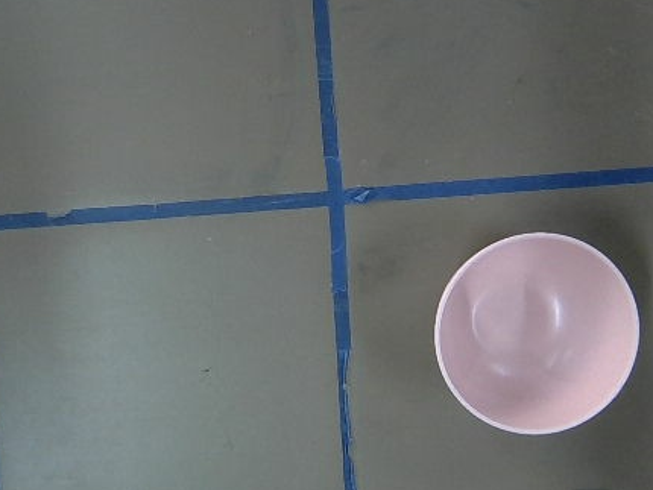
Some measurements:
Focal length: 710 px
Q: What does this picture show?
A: It shows a pink bowl on a grey-brown surface marked with crossing strips of blue tape.
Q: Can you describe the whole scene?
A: A flat, dull grey-brown surface is seen from above, divided into four sections by strips of blue tape that cross near the middle. An empty pink bowl sits in the lower right section, and the other sections hold no objects. The tape looks worn and torn in places.
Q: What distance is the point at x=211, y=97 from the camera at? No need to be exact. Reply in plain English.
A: The depth is 18 inches.
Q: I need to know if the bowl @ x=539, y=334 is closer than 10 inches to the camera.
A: nope
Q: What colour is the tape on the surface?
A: The tape is blue.
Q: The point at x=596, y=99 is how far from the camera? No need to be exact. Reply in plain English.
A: It's 18 inches away.
